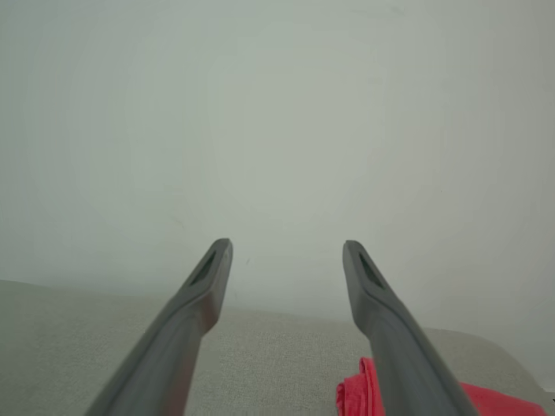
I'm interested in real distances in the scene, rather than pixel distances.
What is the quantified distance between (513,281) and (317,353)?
471 millimetres

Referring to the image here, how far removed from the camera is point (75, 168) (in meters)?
0.65

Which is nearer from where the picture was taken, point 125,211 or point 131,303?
point 131,303

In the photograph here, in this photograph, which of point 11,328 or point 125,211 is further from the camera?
point 125,211

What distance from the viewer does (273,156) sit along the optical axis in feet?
1.85

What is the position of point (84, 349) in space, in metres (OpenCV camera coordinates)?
(-0.240, 0.177, 0.358)

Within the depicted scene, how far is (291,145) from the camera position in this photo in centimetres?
55.1

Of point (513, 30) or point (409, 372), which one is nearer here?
point (409, 372)

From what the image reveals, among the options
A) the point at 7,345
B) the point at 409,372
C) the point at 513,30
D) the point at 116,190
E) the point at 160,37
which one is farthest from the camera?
the point at 116,190

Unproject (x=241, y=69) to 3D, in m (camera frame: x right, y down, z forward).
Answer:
(-0.066, -0.256, 0.525)

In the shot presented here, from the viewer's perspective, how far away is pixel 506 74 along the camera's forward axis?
17.74 inches

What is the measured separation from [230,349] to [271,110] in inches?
16.02

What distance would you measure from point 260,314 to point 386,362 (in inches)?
16.24

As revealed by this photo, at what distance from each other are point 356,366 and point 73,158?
692 millimetres

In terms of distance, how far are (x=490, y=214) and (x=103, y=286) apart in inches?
34.96

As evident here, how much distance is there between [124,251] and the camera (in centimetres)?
68.7

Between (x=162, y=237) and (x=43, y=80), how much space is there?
0.41 m

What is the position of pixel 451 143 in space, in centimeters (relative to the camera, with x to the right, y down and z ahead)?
(31.7, -11.7, 49.9)

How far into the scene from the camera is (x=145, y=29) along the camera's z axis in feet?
1.75

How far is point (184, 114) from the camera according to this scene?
1.866 ft

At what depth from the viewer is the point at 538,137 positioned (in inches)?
18.43

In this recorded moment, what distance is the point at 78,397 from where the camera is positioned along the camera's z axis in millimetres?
294

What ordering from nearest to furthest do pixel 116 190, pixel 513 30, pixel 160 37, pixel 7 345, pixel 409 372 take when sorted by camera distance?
pixel 409 372
pixel 7 345
pixel 513 30
pixel 160 37
pixel 116 190
